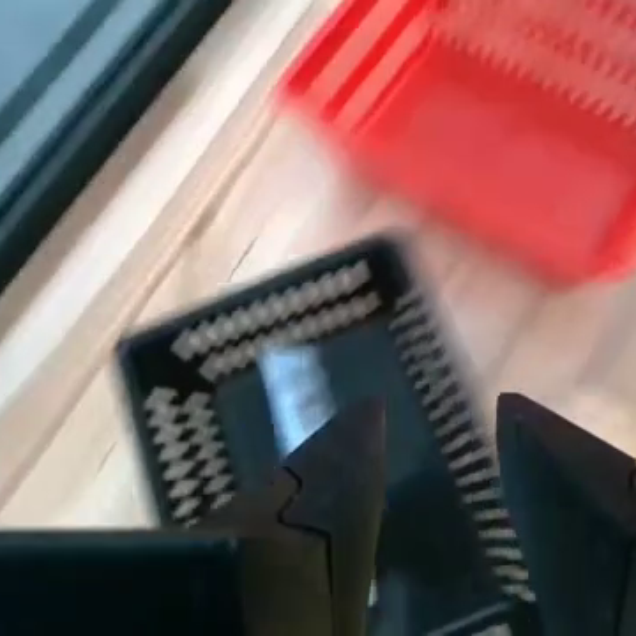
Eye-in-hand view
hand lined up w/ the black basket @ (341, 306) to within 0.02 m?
Nope
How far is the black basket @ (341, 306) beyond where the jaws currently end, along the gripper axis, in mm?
Approx. 116 mm
